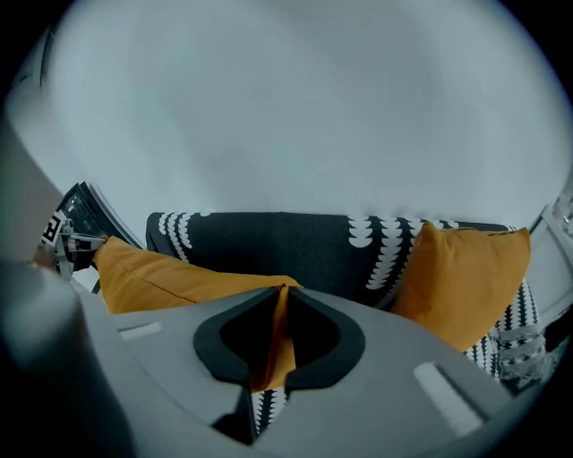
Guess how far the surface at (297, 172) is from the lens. About 9.4 inches
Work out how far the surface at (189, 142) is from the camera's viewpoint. About 8.8 inches
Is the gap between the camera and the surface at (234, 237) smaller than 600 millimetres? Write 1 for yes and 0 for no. 1
